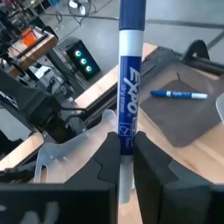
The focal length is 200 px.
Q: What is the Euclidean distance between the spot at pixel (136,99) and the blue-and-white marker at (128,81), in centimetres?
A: 1.0 centimetres
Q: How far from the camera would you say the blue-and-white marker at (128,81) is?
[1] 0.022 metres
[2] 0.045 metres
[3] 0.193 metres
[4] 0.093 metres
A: 4
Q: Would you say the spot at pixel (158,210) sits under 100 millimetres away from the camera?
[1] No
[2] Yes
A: 2
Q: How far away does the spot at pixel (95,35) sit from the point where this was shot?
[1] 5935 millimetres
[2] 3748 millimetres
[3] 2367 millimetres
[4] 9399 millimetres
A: 2
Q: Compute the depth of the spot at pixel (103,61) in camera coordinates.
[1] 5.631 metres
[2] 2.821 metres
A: 2
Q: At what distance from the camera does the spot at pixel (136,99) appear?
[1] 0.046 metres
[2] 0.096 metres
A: 2
